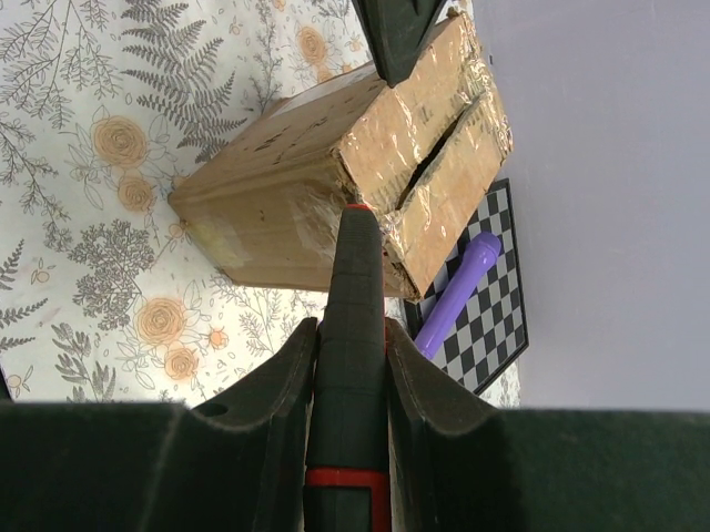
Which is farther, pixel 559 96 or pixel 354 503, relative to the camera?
pixel 559 96

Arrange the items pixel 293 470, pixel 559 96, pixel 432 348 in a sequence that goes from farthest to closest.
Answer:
pixel 559 96, pixel 432 348, pixel 293 470

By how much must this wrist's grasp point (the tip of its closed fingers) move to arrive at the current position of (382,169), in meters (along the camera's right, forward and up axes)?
(0.016, 0.084, 0.074)

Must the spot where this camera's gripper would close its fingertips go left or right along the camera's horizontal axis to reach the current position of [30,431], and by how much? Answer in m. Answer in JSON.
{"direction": "left", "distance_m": 0.023}

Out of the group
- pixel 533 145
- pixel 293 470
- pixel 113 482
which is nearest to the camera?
pixel 113 482

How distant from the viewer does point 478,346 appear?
68.4 cm

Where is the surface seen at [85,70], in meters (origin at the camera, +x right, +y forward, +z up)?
(-0.201, 0.321, 0.150)

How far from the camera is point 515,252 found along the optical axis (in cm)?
77.3

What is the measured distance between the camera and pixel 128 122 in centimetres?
34.3

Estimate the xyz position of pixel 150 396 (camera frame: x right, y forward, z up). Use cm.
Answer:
(-16.9, 35.7, -10.4)

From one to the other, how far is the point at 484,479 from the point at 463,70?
297 millimetres

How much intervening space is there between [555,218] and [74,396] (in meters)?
0.711

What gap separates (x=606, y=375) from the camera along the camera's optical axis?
29.32 inches

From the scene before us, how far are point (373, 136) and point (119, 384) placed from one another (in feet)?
0.907

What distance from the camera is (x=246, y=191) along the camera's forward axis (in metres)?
0.274

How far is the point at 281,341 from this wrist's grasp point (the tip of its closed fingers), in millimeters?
314

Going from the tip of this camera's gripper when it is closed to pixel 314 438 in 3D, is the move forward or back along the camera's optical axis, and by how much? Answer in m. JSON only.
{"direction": "back", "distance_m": 0.052}

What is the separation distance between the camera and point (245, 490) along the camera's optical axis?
56 mm

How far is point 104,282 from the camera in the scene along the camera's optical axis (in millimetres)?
333

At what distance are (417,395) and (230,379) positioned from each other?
0.359m

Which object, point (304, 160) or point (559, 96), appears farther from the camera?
point (559, 96)

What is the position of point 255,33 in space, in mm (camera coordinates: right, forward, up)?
(-97, 421, 231)

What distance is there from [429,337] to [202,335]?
284 mm

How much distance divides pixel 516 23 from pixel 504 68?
67 mm

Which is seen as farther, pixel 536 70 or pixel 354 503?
pixel 536 70

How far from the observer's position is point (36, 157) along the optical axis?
0.301m

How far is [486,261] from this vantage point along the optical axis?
0.613m
